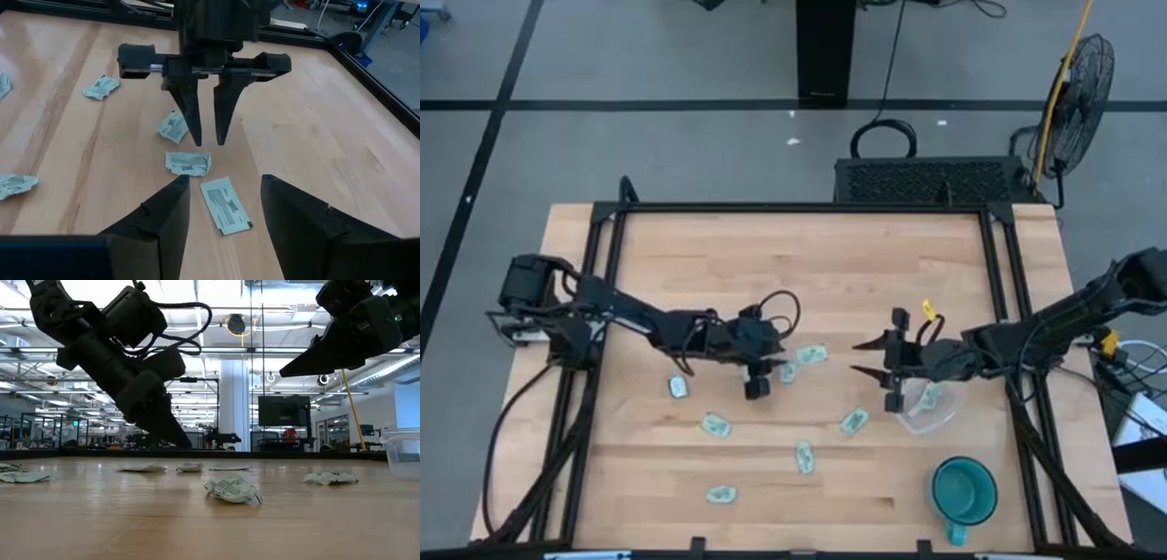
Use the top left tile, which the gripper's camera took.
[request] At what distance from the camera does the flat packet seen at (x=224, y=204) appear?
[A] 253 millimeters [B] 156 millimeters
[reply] A
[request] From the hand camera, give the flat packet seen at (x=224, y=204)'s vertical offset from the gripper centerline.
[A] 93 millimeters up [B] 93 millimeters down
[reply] B
